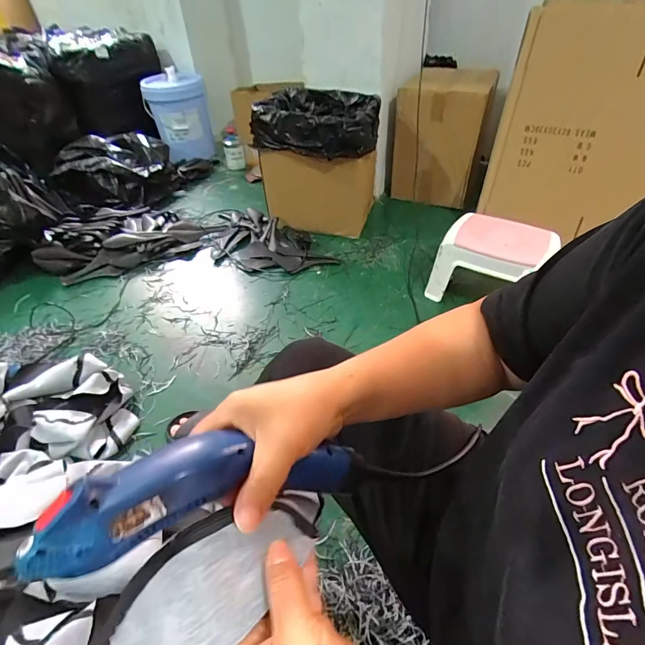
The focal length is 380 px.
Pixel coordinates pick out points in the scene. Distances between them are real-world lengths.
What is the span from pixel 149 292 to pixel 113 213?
16.89 inches

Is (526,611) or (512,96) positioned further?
(512,96)

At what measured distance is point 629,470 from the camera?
192 millimetres

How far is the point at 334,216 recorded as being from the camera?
5.025 ft

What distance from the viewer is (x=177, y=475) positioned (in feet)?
0.762

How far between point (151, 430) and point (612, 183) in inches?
57.47

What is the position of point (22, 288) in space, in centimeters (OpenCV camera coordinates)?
(-96.6, -10.9, 122.1)

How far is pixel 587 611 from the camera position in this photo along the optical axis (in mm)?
182

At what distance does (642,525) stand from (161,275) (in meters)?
1.326

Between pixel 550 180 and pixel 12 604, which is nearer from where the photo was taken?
pixel 12 604

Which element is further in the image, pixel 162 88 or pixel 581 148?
pixel 162 88

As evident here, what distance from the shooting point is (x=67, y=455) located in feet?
2.631

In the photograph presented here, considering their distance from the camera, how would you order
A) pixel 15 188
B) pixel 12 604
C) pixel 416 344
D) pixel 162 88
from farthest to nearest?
pixel 162 88 → pixel 15 188 → pixel 12 604 → pixel 416 344

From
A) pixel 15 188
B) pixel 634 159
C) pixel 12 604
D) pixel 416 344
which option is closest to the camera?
pixel 416 344

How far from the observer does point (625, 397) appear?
0.663 feet

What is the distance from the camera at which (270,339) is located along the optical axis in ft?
3.498

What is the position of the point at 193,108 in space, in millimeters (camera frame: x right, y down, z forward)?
(-616, -1023, 1808)

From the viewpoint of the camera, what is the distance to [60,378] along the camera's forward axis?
35.84 inches

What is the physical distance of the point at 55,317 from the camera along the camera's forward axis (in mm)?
1140

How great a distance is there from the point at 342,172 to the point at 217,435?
125.0 centimetres

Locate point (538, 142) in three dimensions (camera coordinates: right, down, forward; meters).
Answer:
(0.670, -0.557, 1.167)

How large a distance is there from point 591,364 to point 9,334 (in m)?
1.367

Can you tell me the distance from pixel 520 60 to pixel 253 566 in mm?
1487
